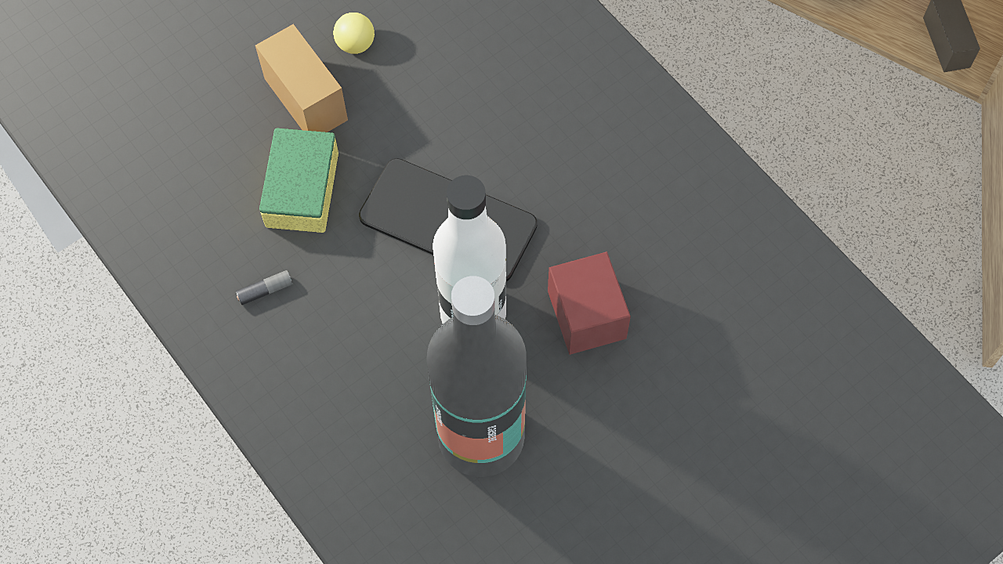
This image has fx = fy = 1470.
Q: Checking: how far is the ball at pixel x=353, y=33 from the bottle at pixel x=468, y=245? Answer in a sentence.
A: The straight-line distance between the ball at pixel x=353, y=33 and the bottle at pixel x=468, y=245 is 0.35 metres.
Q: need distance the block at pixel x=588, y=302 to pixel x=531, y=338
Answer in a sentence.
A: The real-world distance between the block at pixel x=588, y=302 and pixel x=531, y=338 is approximately 0.07 metres.
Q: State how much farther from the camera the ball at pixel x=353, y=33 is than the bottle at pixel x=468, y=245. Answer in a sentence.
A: Subtracting the depth of the bottle at pixel x=468, y=245 from that of the ball at pixel x=353, y=33 gives 0.25 metres.
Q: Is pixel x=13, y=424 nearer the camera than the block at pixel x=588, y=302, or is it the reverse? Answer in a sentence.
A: Looking at pixel x=13, y=424 and the block at pixel x=588, y=302, the camera sits closer to the block at pixel x=588, y=302.
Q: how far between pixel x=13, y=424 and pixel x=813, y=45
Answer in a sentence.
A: The segment joining pixel x=13, y=424 and pixel x=813, y=45 has a length of 1.34 metres.
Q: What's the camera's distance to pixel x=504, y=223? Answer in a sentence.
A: From where the picture was taken, pixel x=504, y=223 is about 1.37 metres away.
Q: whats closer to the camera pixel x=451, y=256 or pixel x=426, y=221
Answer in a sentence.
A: Between pixel x=426, y=221 and pixel x=451, y=256, the nearer to the camera turns out to be pixel x=451, y=256.
